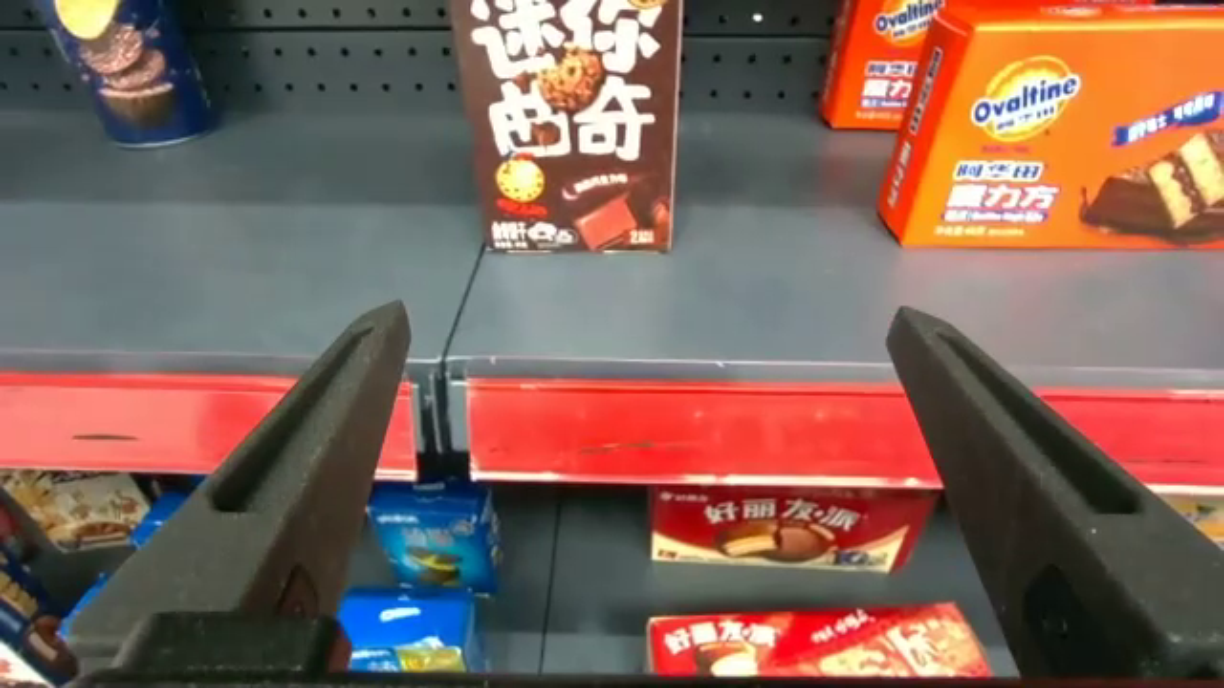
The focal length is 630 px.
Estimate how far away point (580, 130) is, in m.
0.279
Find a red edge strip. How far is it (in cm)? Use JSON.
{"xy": [570, 430], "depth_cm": 24.8}
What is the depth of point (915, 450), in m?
0.245
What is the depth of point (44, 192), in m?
0.372
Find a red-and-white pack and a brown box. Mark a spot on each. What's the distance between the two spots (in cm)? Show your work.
Red-and-white pack: at (882, 641), depth ≈ 46.5 cm
Brown box: at (567, 60), depth ≈ 26.5 cm
Difference across the image ≈ 40.5 cm
Depth difference = 46.5 − 26.5 = 20.0 cm
Distance = √(difference across the image² + depth difference²) = √(40.5² + 20.0²) = 45.2 cm
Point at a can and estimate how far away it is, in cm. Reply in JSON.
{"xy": [121, 39], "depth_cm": 37.3}
